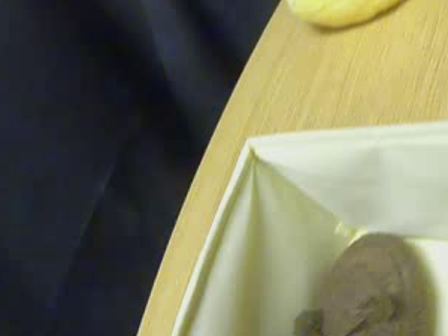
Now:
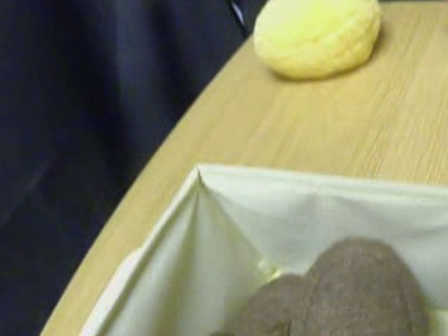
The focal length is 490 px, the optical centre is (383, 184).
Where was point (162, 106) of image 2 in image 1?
[213, 82]
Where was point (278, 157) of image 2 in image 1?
[340, 111]
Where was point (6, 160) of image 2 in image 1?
[70, 169]
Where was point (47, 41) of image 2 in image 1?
[79, 46]
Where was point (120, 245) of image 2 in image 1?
[199, 230]
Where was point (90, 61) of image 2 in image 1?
[130, 56]
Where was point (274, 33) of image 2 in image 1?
out of view
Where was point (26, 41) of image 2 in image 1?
[58, 51]
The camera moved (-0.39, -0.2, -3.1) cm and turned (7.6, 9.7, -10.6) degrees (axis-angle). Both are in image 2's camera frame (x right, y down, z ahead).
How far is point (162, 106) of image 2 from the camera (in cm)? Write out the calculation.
Match in image 1: (213, 82)
Lens distortion: too large to triangulate
Depth ≈ 104.1 cm
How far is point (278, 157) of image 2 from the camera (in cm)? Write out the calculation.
Match in image 1: (340, 111)
Lens distortion: too large to triangulate
Depth ≈ 54.5 cm
